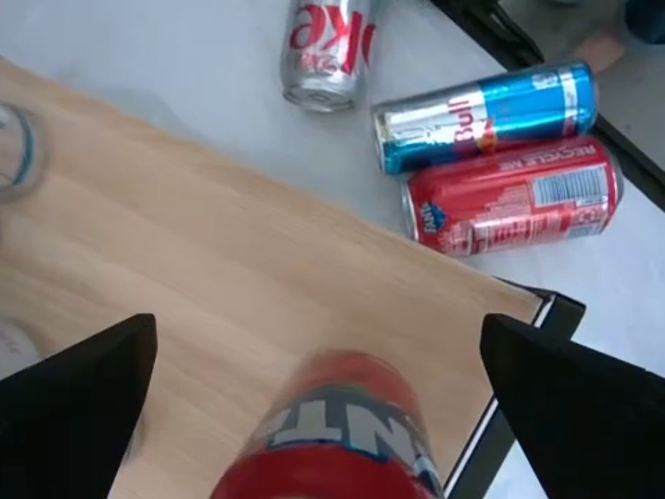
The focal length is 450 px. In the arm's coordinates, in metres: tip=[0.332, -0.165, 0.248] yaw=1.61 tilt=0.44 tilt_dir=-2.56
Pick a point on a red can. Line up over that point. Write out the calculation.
Red can: pixel (338, 430)
Going straight down, the gripper lands at: (347, 299)
Gap right in the image ≈ 0.005 m
Gap up in the image ≈ -0.027 m
Image right, in the arm's axes = (cos(yaw), sin(yaw)) = (cos(1.61), sin(1.61)) = (-0.039, 0.999)
Image up, in the arm's axes = (-sin(yaw), cos(yaw)) = (-0.999, -0.039)
Move = gap right · image right + gap up · image up = 0.005 · (-0.039, 0.999) + (-0.027) · (-0.999, -0.039) = (0.027, 0.006) m
Goal = tip + move = (0.332, -0.165) + (0.027, 0.006) = (0.359, -0.159) m
Distance to move = √(0.027² + 0.006²) = 0.028 m
Lined up before moving (within 0.02 m)? 0.028 ≥ 0.02, so no
